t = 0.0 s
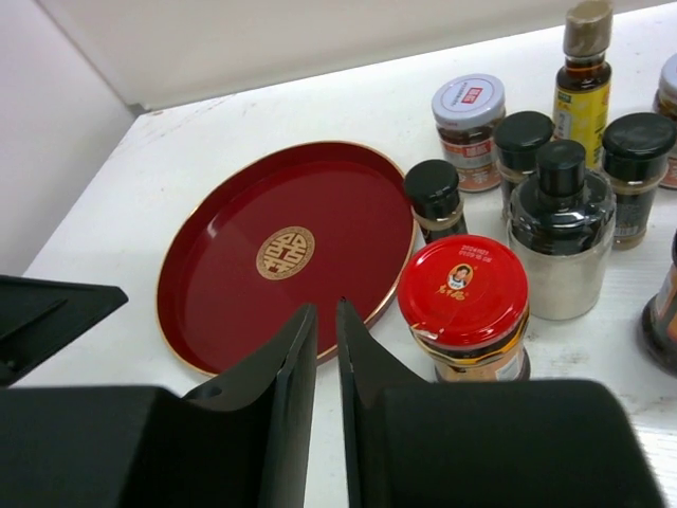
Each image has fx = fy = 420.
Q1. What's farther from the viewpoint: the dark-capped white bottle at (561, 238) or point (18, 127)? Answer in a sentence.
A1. Between the dark-capped white bottle at (561, 238) and point (18, 127), the more distant from the lens is point (18, 127).

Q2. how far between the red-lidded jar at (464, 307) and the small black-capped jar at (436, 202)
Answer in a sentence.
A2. From the red-lidded jar at (464, 307) to the small black-capped jar at (436, 202) it is 11.1 cm.

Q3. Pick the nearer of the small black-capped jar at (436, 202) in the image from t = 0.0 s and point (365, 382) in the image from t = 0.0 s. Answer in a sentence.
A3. In the depth comparison of the small black-capped jar at (436, 202) in the image from t = 0.0 s and point (365, 382) in the image from t = 0.0 s, the closer one is point (365, 382) in the image from t = 0.0 s.

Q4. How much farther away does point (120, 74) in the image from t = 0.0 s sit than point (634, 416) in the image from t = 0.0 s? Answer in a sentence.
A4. Measured from the camera, point (120, 74) in the image from t = 0.0 s sits behind point (634, 416) in the image from t = 0.0 s by 55.5 cm.

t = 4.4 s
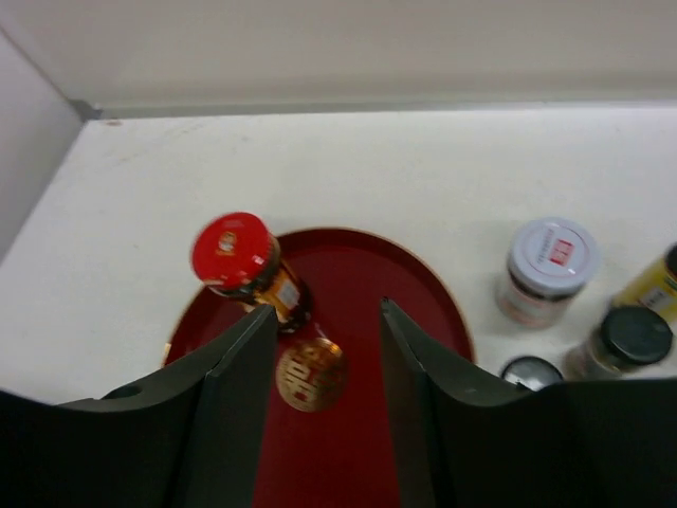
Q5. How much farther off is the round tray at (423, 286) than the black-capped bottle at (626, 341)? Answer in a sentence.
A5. In this image, the round tray at (423, 286) is behind the black-capped bottle at (626, 341) by roughly 15.2 cm.

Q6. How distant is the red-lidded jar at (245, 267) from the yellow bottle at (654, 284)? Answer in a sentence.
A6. The vector from the yellow bottle at (654, 284) to the red-lidded jar at (245, 267) has a length of 29.9 cm.

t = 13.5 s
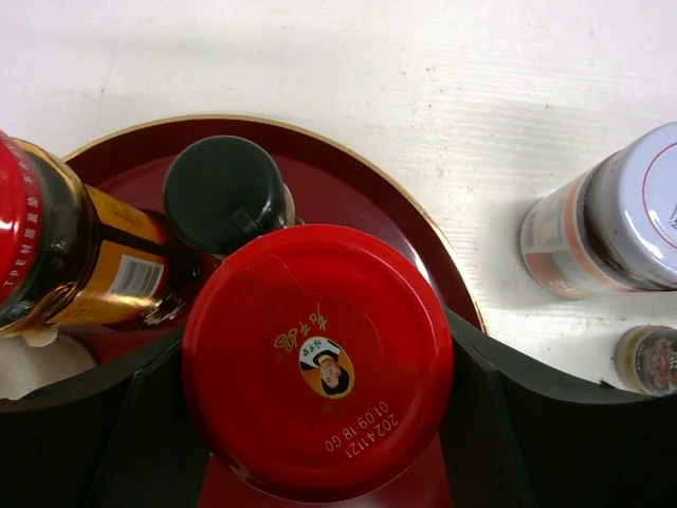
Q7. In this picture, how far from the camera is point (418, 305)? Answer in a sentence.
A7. The z-distance from the camera to point (418, 305) is 9.6 cm.

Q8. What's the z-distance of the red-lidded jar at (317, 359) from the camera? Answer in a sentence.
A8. The distance from the camera to the red-lidded jar at (317, 359) is 9.6 cm.

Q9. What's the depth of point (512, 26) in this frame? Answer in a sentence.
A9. Point (512, 26) is at a depth of 26.0 cm.

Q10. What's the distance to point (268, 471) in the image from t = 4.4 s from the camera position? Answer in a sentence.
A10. Looking through the camera, point (268, 471) in the image from t = 4.4 s is about 36.5 cm away.

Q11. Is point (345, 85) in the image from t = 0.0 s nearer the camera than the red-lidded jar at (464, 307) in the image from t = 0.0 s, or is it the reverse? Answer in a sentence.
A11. Of point (345, 85) in the image from t = 0.0 s and the red-lidded jar at (464, 307) in the image from t = 0.0 s, the lower depth value goes to the red-lidded jar at (464, 307) in the image from t = 0.0 s.

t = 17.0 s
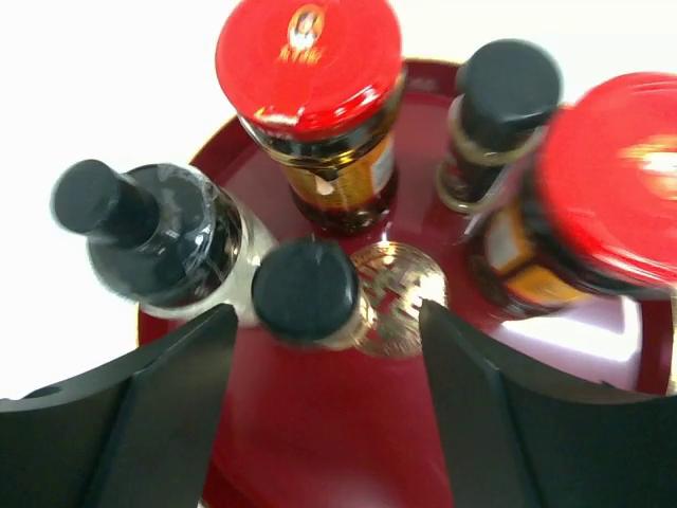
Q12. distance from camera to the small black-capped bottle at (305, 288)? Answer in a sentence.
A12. The distance between the lens and the small black-capped bottle at (305, 288) is 15.2 cm.

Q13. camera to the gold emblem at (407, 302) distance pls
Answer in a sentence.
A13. The range from the camera to the gold emblem at (407, 302) is 25.0 cm.

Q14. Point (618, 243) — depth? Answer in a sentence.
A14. Seen from the camera, point (618, 243) lies at a depth of 11.4 cm.

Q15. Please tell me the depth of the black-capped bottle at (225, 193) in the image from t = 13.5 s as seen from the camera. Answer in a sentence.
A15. The black-capped bottle at (225, 193) in the image from t = 13.5 s sits 13.6 cm from the camera.

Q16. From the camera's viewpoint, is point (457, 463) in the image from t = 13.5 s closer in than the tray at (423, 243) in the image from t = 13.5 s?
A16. yep

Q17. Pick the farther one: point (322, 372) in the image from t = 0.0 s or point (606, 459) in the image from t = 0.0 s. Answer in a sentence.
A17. Of the two, point (322, 372) in the image from t = 0.0 s and point (606, 459) in the image from t = 0.0 s, the farther is point (322, 372) in the image from t = 0.0 s.

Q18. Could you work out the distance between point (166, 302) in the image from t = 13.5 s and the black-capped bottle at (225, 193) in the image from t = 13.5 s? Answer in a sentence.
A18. The distance from point (166, 302) in the image from t = 13.5 s to the black-capped bottle at (225, 193) in the image from t = 13.5 s is 9.8 cm.

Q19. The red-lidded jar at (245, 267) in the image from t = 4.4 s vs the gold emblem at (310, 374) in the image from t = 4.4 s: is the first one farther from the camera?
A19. nope

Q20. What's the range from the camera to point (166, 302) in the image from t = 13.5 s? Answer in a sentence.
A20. The depth of point (166, 302) in the image from t = 13.5 s is 20.9 cm.

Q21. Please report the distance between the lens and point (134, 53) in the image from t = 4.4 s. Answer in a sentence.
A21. In camera coordinates, point (134, 53) in the image from t = 4.4 s has a depth of 58.9 cm.

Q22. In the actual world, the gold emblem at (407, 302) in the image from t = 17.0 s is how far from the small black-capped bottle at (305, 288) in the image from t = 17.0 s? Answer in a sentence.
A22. Measured point to point, the gold emblem at (407, 302) in the image from t = 17.0 s and the small black-capped bottle at (305, 288) in the image from t = 17.0 s are 11.3 cm apart.

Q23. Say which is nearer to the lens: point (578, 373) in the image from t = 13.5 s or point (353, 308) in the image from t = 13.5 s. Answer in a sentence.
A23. From the camera's viewpoint, the closer of point (578, 373) in the image from t = 13.5 s and point (353, 308) in the image from t = 13.5 s is point (353, 308) in the image from t = 13.5 s.

